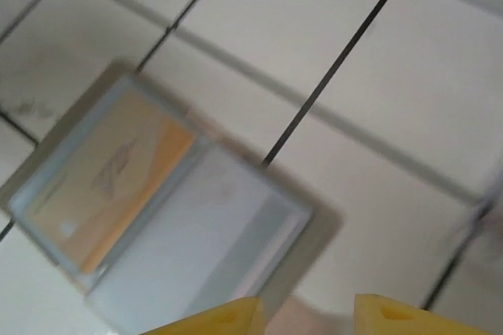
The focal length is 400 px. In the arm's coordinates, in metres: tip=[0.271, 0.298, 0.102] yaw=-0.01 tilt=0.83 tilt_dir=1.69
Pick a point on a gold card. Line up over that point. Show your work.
Gold card: pixel (92, 200)
Spot straight below the gripper: (337, 316)
Offset right in the picture ~ -0.121 m
Offset up in the picture ~ 0.057 m
Picture right, in the arm's axes = (cos(yaw), sin(yaw)) = (cos(-0.01), sin(-0.01)) = (1.000, -0.010)
Picture up, in the arm's axes = (-sin(yaw), cos(yaw)) = (0.010, 1.000)
Move = offset right * picture right + offset up * picture up = -0.121 * (1.000, -0.010) + 0.057 * (0.010, 1.000) = (-0.120, 0.058) m
Goal = tip + move = (0.271, 0.298) + (-0.120, 0.058) = (0.151, 0.356) m
Distance to move = sqrt((-0.120)**2 + 0.058**2) = 0.133 m
Already lined up (within 0.02 m)? 0.133 >= 0.02, so no
